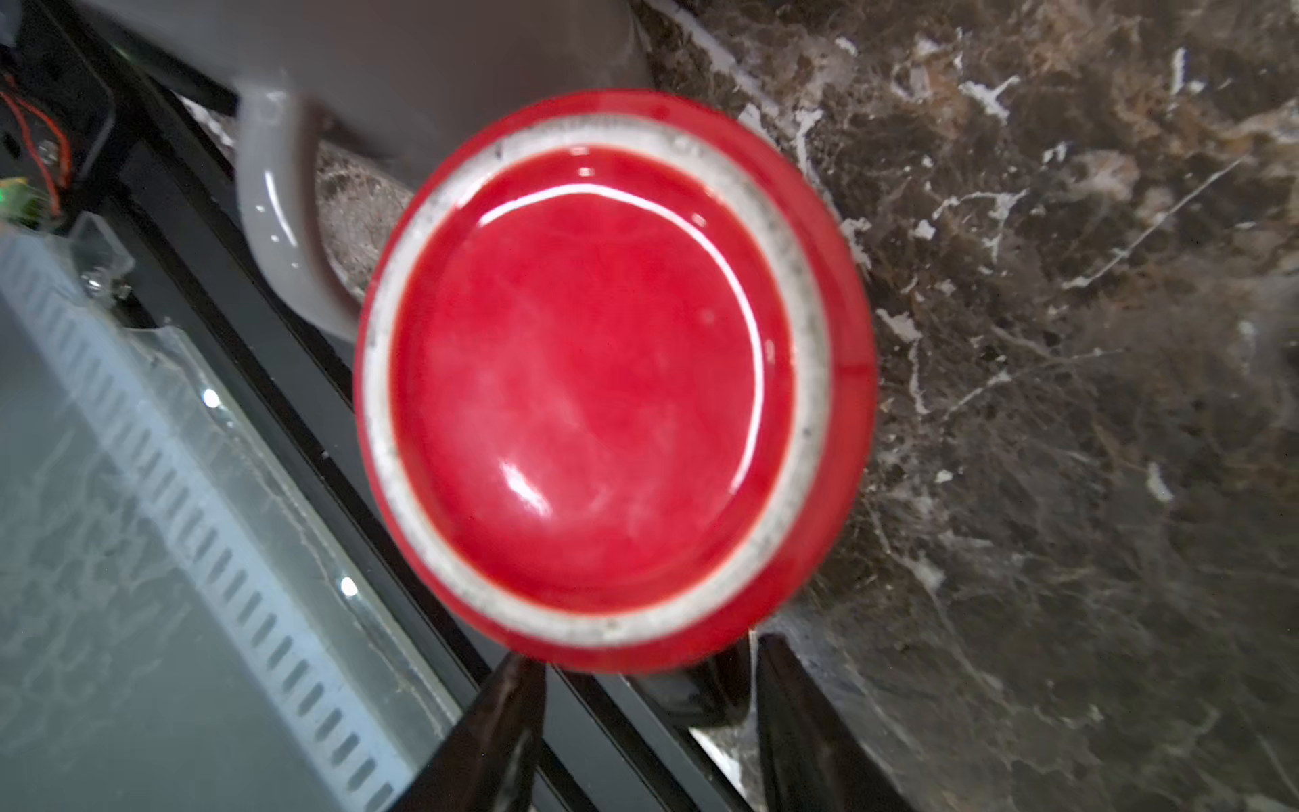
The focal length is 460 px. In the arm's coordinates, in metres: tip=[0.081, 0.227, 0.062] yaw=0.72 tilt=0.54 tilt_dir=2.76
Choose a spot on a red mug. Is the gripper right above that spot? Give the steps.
Red mug: at (616, 348)
Where the gripper would land: (686, 572)
Gap right in the picture: about 0.005 m, ignoring height (the point only appears left of the landing spot because of the viewpoint)
Gap up in the picture: about 0.057 m
Picture right, in the arm's axes = (cos(yaw), sin(yaw)) = (cos(0.72), sin(0.72)) = (0.752, 0.659)
Picture up, in the arm's axes = (-sin(yaw), cos(yaw)) = (-0.659, 0.752)
Move = gap right * picture right + gap up * picture up = 0.005 * (0.752, 0.659) + 0.057 * (-0.659, 0.752) = (-0.034, 0.046) m
New position = tip + move = (0.081, 0.227) + (-0.034, 0.046) = (0.047, 0.273) m
Distance to move = sqrt((-0.034)^2 + 0.046^2) = 0.057 m
Lined up (within 0.02 m)? 0.057 >= 0.02, so no
